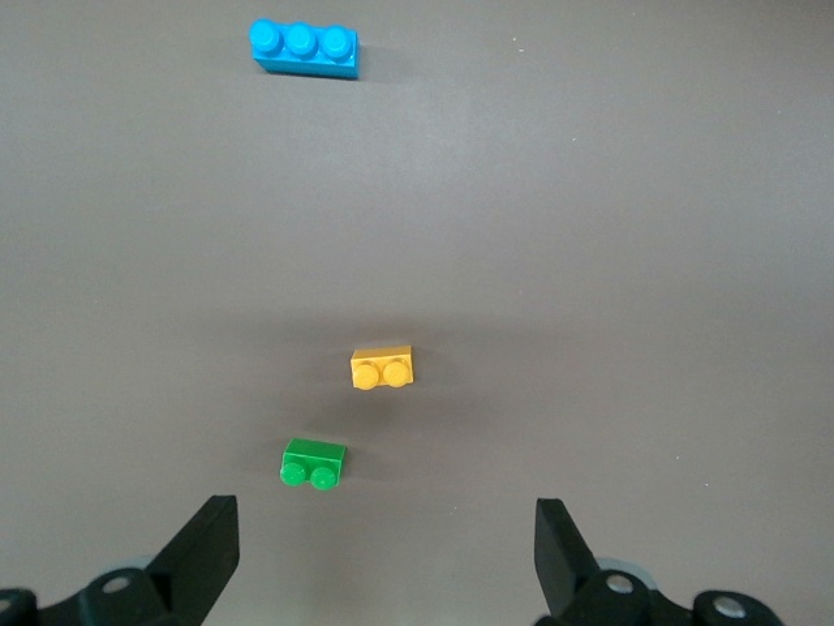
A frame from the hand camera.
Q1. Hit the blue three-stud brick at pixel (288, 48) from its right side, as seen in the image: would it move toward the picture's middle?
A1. no

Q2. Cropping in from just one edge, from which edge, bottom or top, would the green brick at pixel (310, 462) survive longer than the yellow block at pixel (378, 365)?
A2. top

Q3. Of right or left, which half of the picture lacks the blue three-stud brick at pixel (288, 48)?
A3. right

